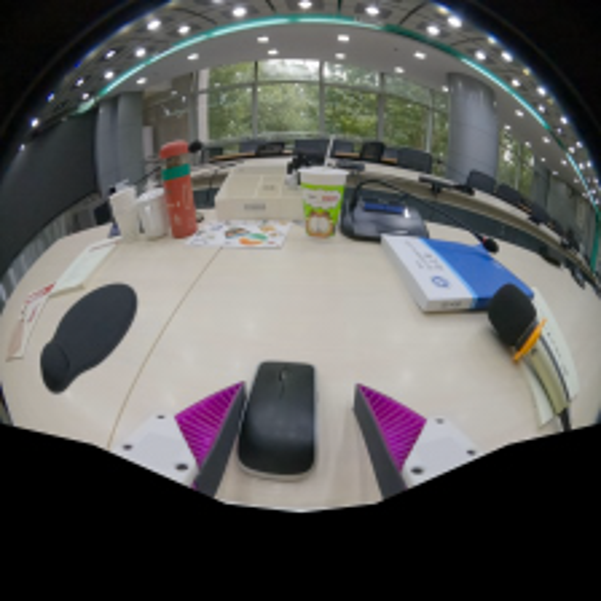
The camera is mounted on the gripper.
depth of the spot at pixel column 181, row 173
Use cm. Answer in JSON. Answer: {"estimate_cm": 39.2}
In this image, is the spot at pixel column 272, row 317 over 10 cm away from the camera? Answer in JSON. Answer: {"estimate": true}
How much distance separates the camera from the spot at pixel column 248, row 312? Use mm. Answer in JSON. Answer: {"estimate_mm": 285}
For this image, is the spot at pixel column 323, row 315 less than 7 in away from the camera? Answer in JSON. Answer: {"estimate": false}
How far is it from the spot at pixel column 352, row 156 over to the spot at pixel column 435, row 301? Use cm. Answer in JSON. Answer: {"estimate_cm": 319.6}
